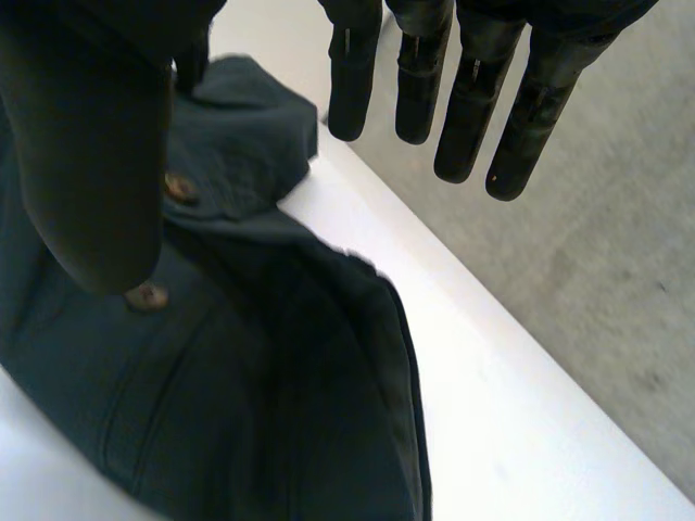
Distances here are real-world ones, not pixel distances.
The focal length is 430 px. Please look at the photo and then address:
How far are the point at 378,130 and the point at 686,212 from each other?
1.771ft

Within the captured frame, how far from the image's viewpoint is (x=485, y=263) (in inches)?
27.56

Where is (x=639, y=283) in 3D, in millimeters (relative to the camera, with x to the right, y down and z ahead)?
(389, 35, 558)

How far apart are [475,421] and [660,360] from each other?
1.140 ft

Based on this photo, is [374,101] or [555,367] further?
[374,101]

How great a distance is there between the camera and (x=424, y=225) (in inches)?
30.66

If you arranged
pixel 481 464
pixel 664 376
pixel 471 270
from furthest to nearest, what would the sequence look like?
pixel 471 270 → pixel 664 376 → pixel 481 464

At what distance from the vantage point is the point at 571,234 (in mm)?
618

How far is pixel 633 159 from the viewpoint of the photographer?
22.66 inches

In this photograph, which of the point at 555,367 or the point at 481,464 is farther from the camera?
the point at 555,367

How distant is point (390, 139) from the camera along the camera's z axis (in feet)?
2.814

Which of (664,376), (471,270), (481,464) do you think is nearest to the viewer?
(481,464)

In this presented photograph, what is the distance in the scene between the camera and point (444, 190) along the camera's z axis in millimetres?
764

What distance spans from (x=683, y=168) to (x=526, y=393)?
361 mm

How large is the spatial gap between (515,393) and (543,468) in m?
0.092

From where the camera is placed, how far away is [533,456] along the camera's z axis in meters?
0.357

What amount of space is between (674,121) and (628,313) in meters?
0.257

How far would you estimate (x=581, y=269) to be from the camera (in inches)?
23.85

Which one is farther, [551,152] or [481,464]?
[551,152]

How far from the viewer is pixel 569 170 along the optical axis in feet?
2.062

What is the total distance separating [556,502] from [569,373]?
1.044 feet

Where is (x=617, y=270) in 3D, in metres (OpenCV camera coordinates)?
(0.371, 0.019, 0.576)

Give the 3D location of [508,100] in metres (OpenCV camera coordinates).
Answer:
(0.269, -0.256, 0.694)
